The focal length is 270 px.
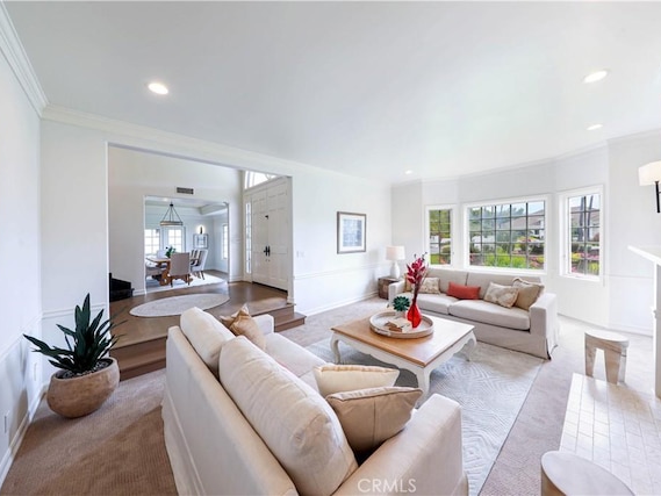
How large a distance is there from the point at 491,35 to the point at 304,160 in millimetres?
3087

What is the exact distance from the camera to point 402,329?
2.67m

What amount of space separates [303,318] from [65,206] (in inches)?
122

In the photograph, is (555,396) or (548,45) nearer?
(548,45)

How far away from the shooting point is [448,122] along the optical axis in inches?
116

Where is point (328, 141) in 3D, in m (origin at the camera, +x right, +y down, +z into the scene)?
(-0.02, -1.40, 3.52)

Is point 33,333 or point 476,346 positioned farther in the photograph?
point 476,346

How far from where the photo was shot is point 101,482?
64.0 inches

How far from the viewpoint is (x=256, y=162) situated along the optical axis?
13.2ft

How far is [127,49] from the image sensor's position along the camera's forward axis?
1.87 meters

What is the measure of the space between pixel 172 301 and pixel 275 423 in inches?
192

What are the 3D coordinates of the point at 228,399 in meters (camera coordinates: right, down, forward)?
(-0.43, 0.65, 1.17)

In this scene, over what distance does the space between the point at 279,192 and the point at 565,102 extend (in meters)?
4.41

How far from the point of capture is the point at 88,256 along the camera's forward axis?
2872 mm

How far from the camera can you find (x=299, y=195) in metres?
4.61

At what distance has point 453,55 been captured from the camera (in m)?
1.84

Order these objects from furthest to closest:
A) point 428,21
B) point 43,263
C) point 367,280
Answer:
point 367,280 → point 43,263 → point 428,21

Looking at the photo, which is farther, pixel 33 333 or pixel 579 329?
pixel 579 329

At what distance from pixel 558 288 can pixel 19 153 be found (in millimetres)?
6600

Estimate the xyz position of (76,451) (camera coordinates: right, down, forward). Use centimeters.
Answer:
(-169, 136, 187)

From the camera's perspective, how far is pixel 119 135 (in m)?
2.99

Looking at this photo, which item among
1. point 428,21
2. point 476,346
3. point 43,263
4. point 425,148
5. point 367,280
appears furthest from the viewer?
point 367,280

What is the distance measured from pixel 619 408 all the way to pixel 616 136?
3.34 meters
